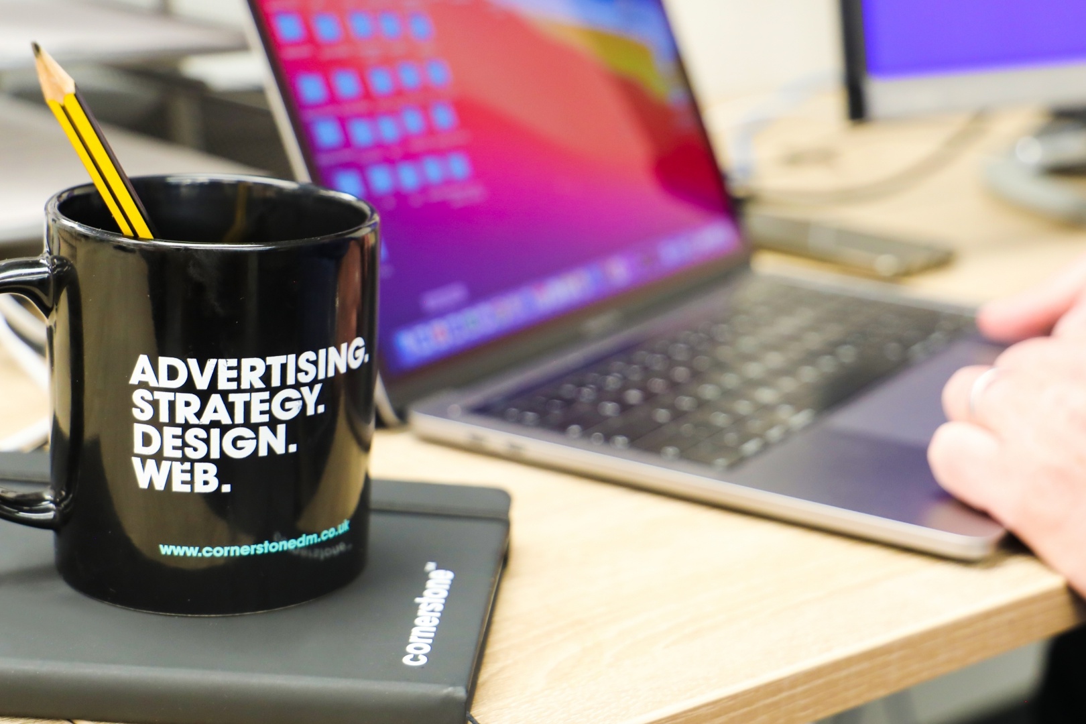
The distance from the smartphone at (x=844, y=245) to the laptop keyboard at (x=735, y=373) is 24.6 centimeters.
Comparing the laptop keyboard with the smartphone, the nearer to the camera is the laptop keyboard.
distance from the surface at (x=468, y=332) to the surface at (x=400, y=496) is roughly 14.3 centimeters
The surface at (x=428, y=412) and the surface at (x=705, y=502) sit about 12.2 centimeters from each other.
The distance from the camera to the surface at (x=428, y=412) is 69.2 centimeters.
The surface at (x=400, y=496) has a depth from the camera of 61.1 centimeters.
Looking through the camera, the surface at (x=705, y=502) is about 64.9 centimeters away.
